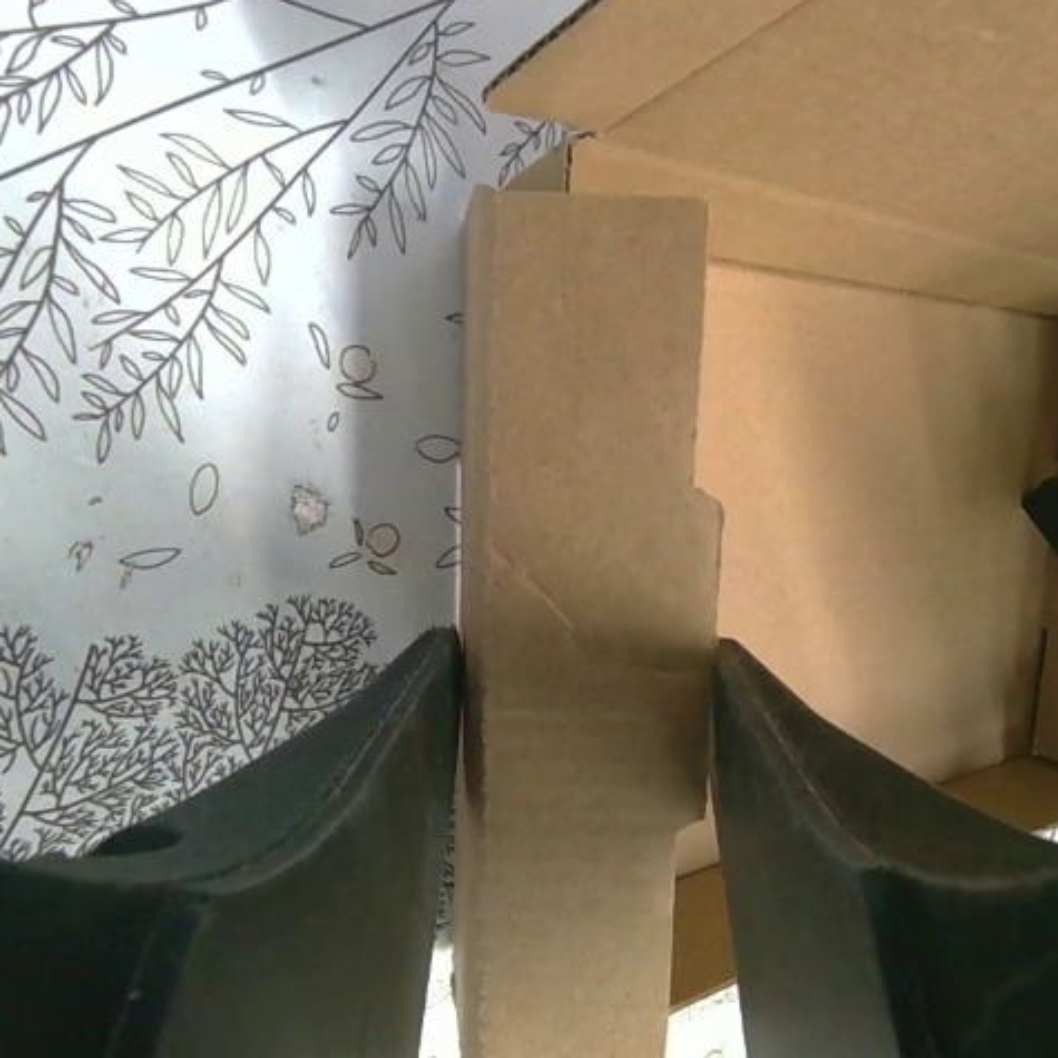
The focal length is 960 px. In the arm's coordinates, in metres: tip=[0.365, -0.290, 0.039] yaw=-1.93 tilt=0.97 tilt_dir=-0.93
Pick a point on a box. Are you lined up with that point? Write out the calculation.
Box: at (823, 283)
Where the gripper would land if lowered vertically: (588, 654)
Error right in the image ≈ 0.080 m
Error up in the image ≈ 0.066 m
Image right, in the arm's axes = (cos(yaw), sin(yaw)) = (cos(-1.93), sin(-1.93)) = (-0.352, -0.936)
Image up, in the arm's axes = (-sin(yaw), cos(yaw)) = (0.936, -0.352)
Move = error right * image right + error up * image up = 0.080 * (-0.352, -0.936) + 0.066 * (0.936, -0.352) = (0.034, -0.098) m
Target = tip + move = (0.365, -0.290) + (0.034, -0.098) = (0.399, -0.388) m
Distance to move = sqrt(0.034^2 + (-0.098)^2) = 0.104 m
Lined up (within 0.02 m)? 0.104 >= 0.02, so no
